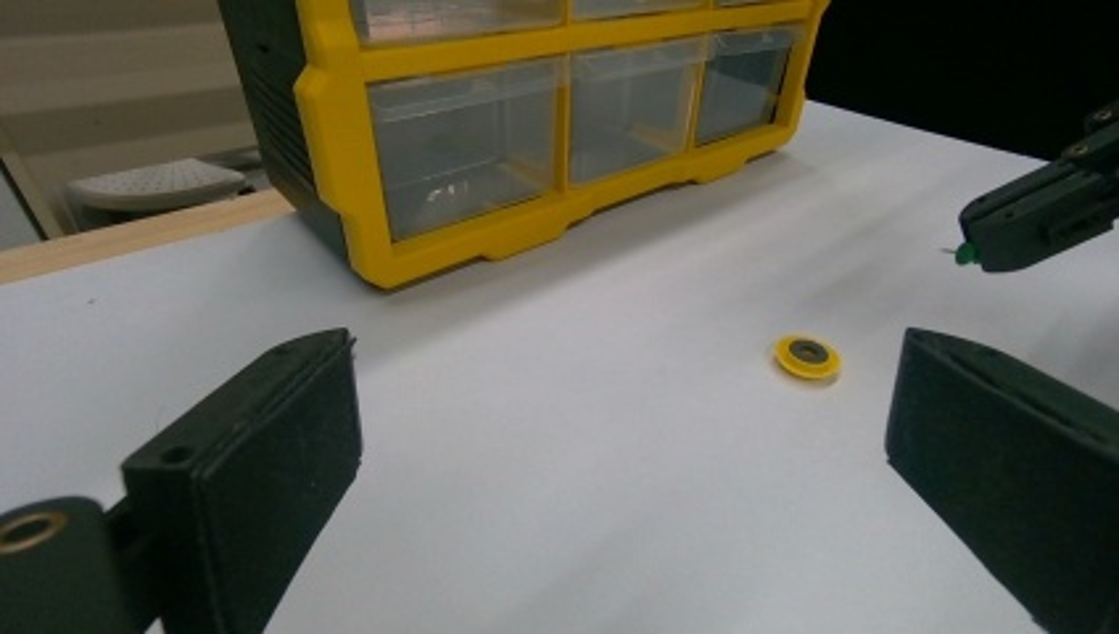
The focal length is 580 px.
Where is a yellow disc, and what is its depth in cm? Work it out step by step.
Pixel: (808, 360)
Endpoints: (776, 347), (838, 368)
Apparent span = sqrt((838 - 776)**2 + (368 - 347)**2) = 65 px
Physical span ~ 2.8 cm
Depth = focal length * physical span / apparent span = 580 * 2.8 / 65 = 25.0 cm
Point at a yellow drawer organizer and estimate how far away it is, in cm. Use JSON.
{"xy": [463, 120], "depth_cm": 29.5}
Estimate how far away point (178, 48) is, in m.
1.057
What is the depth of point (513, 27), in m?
0.286
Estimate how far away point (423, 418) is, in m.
0.236
